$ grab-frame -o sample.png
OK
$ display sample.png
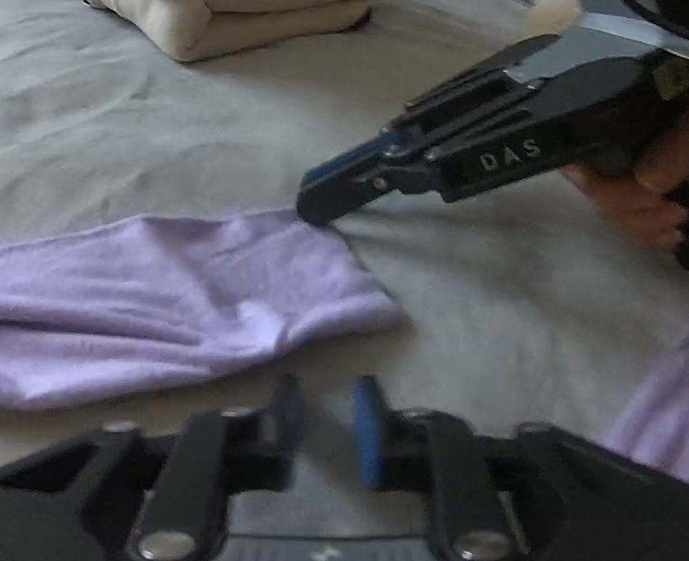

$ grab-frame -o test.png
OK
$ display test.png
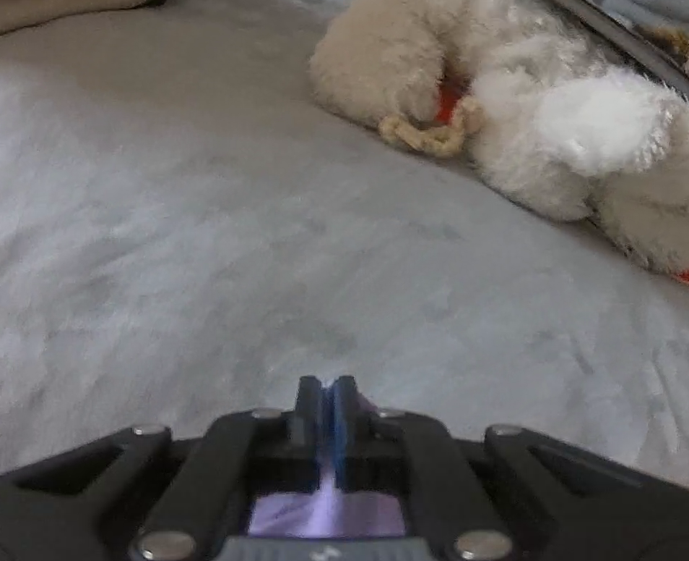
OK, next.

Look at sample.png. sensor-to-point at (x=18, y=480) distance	3 inches
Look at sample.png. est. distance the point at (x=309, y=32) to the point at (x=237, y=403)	13 inches
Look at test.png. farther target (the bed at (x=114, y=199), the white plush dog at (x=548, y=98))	the white plush dog
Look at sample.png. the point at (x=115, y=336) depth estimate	7 inches
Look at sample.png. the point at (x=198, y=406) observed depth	6 inches
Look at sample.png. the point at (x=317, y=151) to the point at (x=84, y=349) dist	6 inches
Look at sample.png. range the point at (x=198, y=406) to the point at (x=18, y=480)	4 inches
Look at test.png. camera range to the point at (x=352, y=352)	8 inches
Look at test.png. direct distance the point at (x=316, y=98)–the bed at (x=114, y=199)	6 inches
